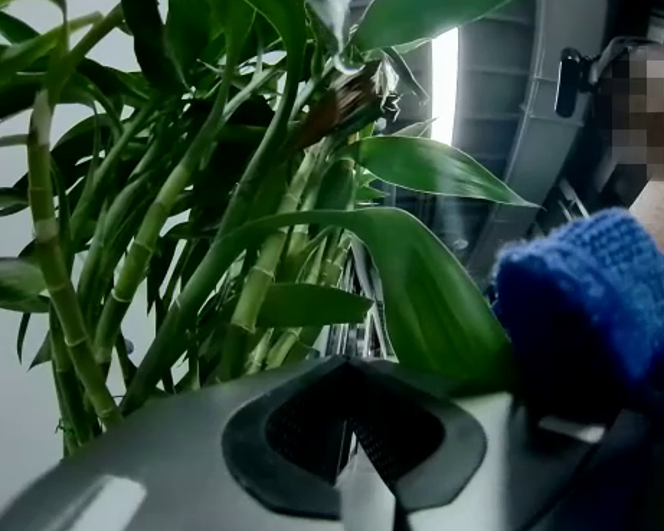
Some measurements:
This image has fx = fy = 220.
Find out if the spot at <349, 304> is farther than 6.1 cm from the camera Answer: yes
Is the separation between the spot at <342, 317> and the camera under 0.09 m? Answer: no
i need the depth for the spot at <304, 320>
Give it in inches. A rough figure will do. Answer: 6
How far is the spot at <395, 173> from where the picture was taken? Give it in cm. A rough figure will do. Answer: 22
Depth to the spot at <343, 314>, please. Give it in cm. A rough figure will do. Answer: 14
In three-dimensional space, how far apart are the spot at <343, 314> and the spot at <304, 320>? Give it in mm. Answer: 26
